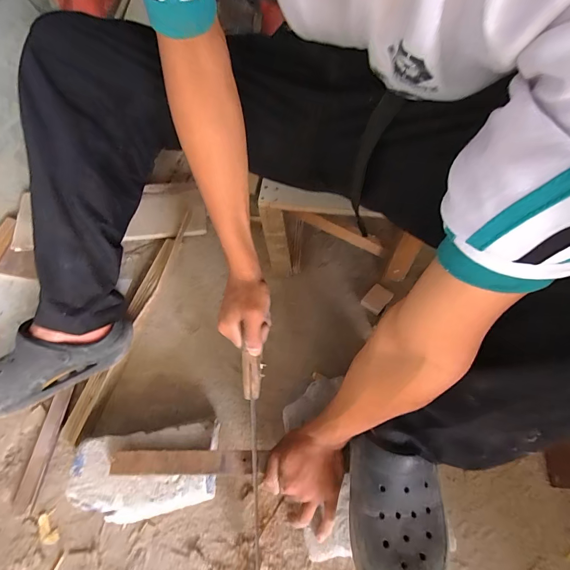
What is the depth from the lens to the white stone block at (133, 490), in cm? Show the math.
Opposite edges: (66, 499), (214, 475)
Actual size across the view ≈ 23.2 cm
Size in pixels = √((214 − 66)² + (499 − 475)²) = 150 px
Focal length ≈ 350 px
Depth = focal length × actual size ÷ size in pixels = 350 × 23.2 ÷ 150 = 54.1 cm
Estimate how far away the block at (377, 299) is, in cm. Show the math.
Opposite edges: (386, 288), (368, 311)
Actual size across the view ≈ 5.8 cm
Size in pixels = √((386 − 368)² + (311 − 288)²) = 29 px
Depth = focal length × actual size ÷ size in pixels = 350 × 5.8 ÷ 29 = 70.0 cm
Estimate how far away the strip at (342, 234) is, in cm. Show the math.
Opposite edges: (294, 212), (383, 252)
Actual size across the view ≈ 19.3 cm
Size in pixels = √((383 − 294)² + (252 − 212)²) = 98 px
Depth = focal length × actual size ÷ size in pixels = 350 × 19.3 ÷ 98 = 68.9 cm
